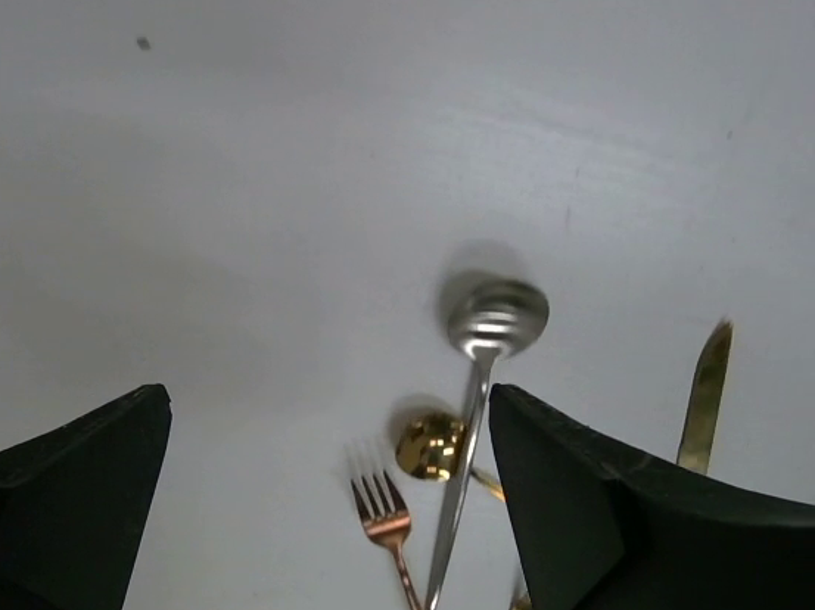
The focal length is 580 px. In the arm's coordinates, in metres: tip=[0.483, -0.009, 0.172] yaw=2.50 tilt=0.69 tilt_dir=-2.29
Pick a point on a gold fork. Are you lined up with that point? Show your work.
Gold fork: at (388, 525)
Spot straight below the gripper: (316, 310)
Gap right in the picture ≈ 0.038 m
Gap up in the picture ≈ -0.120 m
Picture right, in the arm's axes = (cos(yaw), sin(yaw)) = (cos(2.50), sin(2.50)) = (-0.801, 0.598)
Picture up, in the arm's axes = (-sin(yaw), cos(yaw)) = (-0.598, -0.801)
Move = gap right × picture right + gap up × picture up = 0.038 × (-0.801, 0.598) + (-0.120) × (-0.598, -0.801) = (0.041, 0.119) m
Goal = tip + move = (0.483, -0.009) + (0.041, 0.119) = (0.524, 0.110) m
Distance to move = √(0.041² + 0.119²) = 0.126 m
Lined up (within 0.02 m)? 0.126 ≥ 0.02, so no
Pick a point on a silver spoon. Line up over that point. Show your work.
Silver spoon: at (501, 317)
Spot straight below the gripper: (316, 310)
Gap right in the picture ≈ 0.086 m
Gap up in the picture ≈ 0.000 m
Picture right, in the arm's axes = (cos(yaw), sin(yaw)) = (cos(2.50), sin(2.50)) = (-0.801, 0.598)
Picture up, in the arm's axes = (-sin(yaw), cos(yaw)) = (-0.598, -0.801)
Move = gap right × picture right + gap up × picture up = 0.086 × (-0.801, 0.598) + 0.000 × (-0.598, -0.801) = (-0.069, 0.051) m
Goal = tip + move = (0.483, -0.009) + (-0.069, 0.051) = (0.414, 0.042) m
Distance to move = √((-0.069)² + 0.051²) = 0.086 m
Lined up to begin with (within 0.02 m)? 0.086 ≥ 0.02, so no
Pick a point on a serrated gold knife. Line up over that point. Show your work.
Serrated gold knife: at (694, 447)
Spot straight below the gripper: (316, 310)
Gap right in the picture ≈ 0.212 m
Gap up in the picture ≈ -0.081 m
Picture right, in the arm's axes = (cos(yaw), sin(yaw)) = (cos(2.50), sin(2.50)) = (-0.801, 0.598)
Picture up, in the arm's axes = (-sin(yaw), cos(yaw)) = (-0.598, -0.801)
Move = gap right × picture right + gap up × picture up = 0.212 × (-0.801, 0.598) + (-0.081) × (-0.598, -0.801) = (-0.121, 0.192) m
Goal = tip + move = (0.483, -0.009) + (-0.121, 0.192) = (0.362, 0.183) m
Distance to move = √((-0.121)² + 0.192²) = 0.227 m
Lined up to begin with (within 0.02 m)? 0.227 ≥ 0.02, so no
